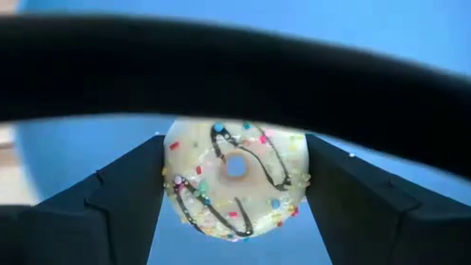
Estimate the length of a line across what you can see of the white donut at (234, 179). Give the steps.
Physical span ≈ 3.5 cm
Edges: (231, 240), (239, 122)
Span in pixels = √((239 − 231)² + (240 − 122)²) = 118 px
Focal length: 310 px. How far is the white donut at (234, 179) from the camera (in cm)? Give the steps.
Depth = focal length × physical span ÷ span in pixels = 310 × 3.5 ÷ 118 = 9.2 cm
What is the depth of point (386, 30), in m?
0.121
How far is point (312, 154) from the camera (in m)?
0.093
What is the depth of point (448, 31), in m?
0.120
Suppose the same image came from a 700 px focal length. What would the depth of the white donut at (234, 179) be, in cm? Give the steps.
Depth = focal length × physical span ÷ span in pixels = 700 × 3.5 ÷ 118 = 20.8 cm
